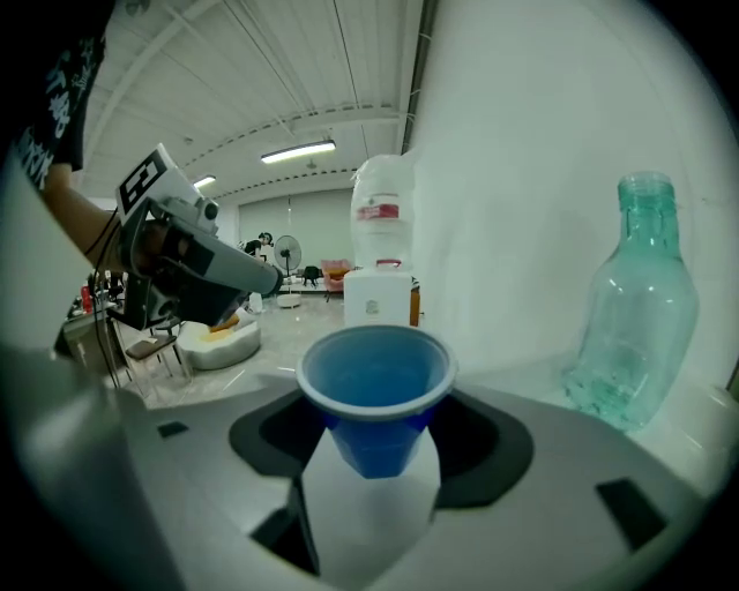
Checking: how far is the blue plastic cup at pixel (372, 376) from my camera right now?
Approximately 11.6 cm.
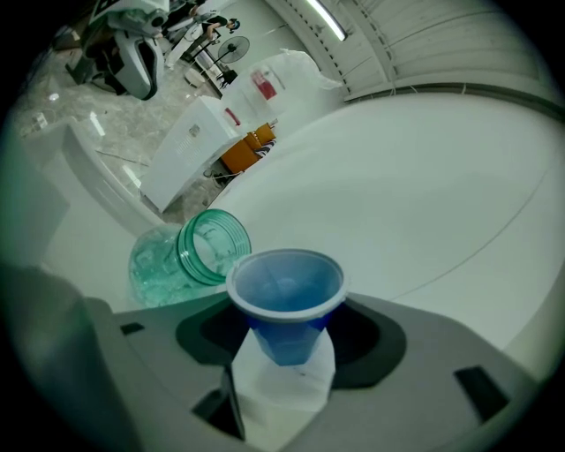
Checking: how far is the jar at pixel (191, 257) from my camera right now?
Approximately 8.9 cm.
